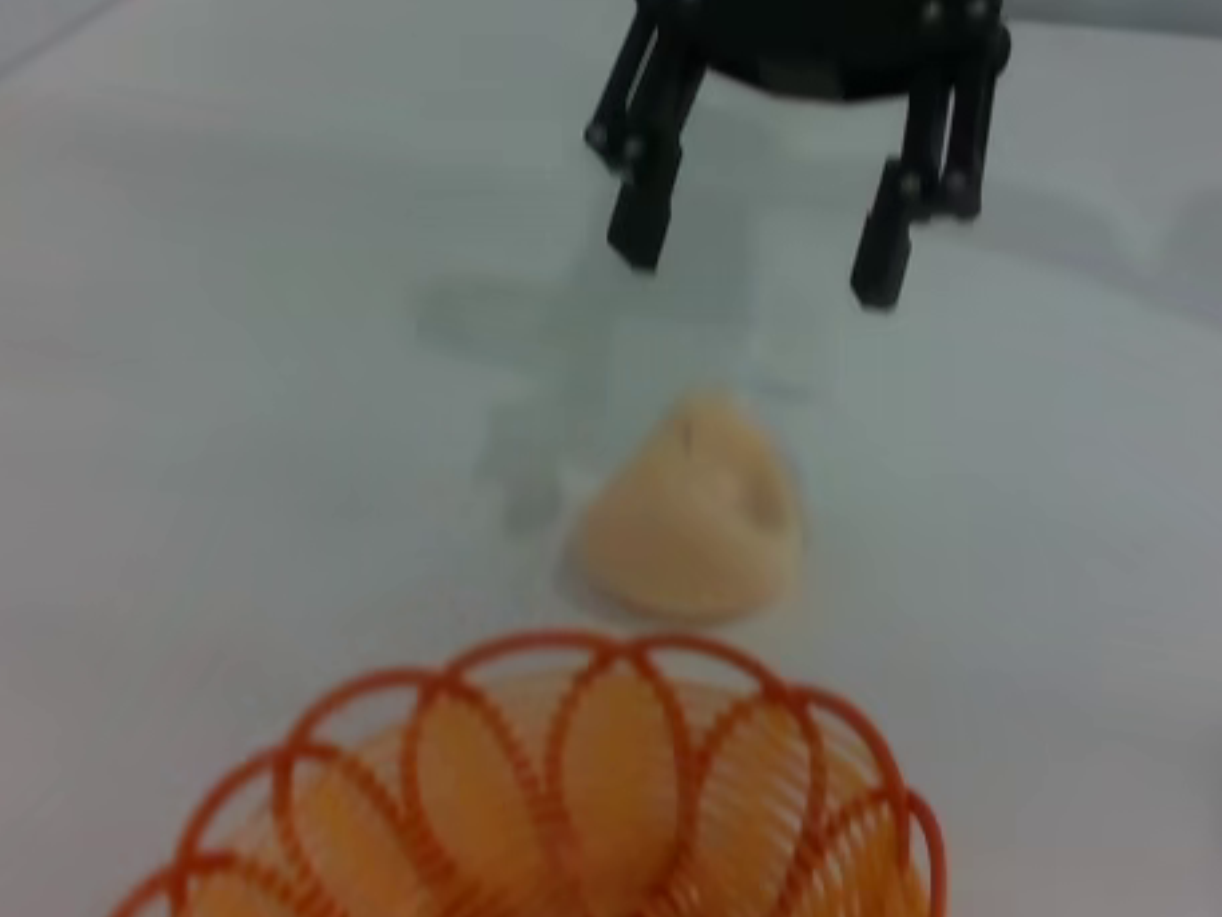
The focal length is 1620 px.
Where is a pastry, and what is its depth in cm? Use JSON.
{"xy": [693, 517], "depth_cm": 40.7}
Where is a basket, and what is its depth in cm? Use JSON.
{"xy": [565, 862], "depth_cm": 32.3}
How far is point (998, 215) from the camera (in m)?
0.631
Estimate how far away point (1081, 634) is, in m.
0.417
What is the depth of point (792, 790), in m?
0.326
